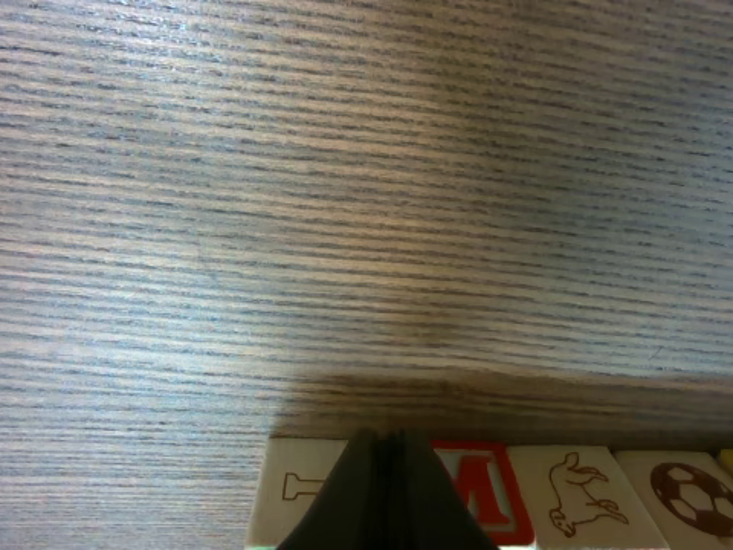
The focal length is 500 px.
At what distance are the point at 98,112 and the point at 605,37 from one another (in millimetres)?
92

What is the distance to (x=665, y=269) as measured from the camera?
0.107 m

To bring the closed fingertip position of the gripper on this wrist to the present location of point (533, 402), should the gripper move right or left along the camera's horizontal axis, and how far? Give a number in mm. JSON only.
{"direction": "right", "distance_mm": 38}

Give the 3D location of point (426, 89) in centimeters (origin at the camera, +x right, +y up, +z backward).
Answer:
(1.1, 3.4, -9.0)

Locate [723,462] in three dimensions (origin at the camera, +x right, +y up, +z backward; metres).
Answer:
(0.095, -0.050, -0.126)

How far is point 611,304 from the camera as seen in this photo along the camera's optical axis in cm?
11.0

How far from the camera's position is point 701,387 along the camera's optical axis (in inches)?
4.78

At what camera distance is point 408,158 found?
95mm

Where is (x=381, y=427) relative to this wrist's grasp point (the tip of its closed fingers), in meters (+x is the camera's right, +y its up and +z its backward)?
(0.000, -0.004, -0.030)

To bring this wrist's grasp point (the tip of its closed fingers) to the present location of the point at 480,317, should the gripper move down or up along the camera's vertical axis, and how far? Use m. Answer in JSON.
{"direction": "up", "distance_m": 0.025}

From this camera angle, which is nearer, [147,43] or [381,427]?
[147,43]

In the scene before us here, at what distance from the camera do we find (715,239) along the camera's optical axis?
0.104m

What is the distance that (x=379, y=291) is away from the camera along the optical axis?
4.25 inches

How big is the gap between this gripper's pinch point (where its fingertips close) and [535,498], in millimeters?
40

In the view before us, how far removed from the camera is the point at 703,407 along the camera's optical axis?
125 millimetres

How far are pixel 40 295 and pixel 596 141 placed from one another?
0.118m

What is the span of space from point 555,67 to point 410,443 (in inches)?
2.81

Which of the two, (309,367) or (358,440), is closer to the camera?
(358,440)

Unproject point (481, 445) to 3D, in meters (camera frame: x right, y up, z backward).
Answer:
(0.030, -0.043, -0.125)

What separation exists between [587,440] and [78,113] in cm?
13.8

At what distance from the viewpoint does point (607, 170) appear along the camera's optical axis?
97mm

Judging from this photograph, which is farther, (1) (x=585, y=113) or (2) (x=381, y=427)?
(2) (x=381, y=427)

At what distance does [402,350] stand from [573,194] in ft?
0.166

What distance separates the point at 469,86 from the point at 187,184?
57 millimetres

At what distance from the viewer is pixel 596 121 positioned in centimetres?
9.3
